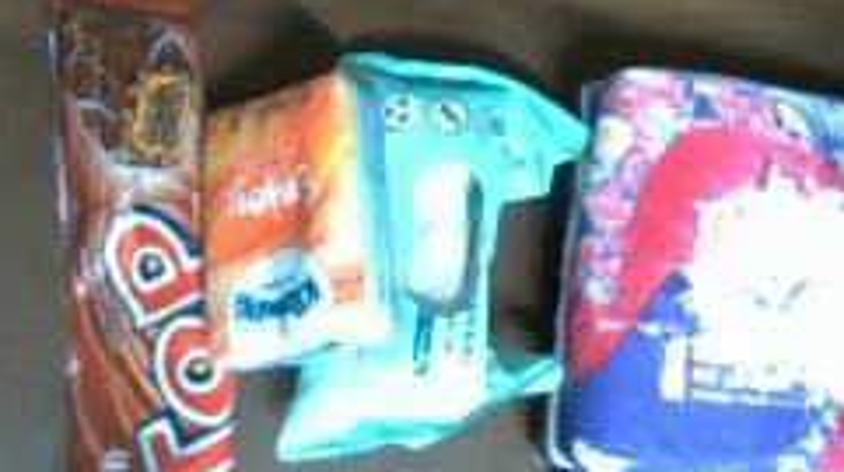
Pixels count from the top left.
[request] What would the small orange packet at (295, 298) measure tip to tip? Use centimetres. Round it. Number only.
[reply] 7
